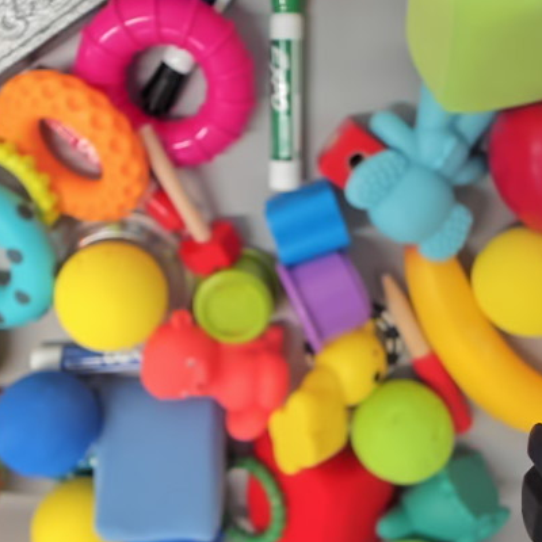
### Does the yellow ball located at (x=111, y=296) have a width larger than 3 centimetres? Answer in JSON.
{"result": true}

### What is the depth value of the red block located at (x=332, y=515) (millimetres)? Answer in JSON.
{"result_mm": 418}

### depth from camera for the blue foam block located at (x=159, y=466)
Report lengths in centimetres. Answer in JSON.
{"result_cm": 41}

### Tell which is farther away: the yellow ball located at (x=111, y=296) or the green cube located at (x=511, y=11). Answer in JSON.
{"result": "yellow ball"}

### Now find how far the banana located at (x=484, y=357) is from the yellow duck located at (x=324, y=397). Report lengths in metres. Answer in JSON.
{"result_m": 0.10}

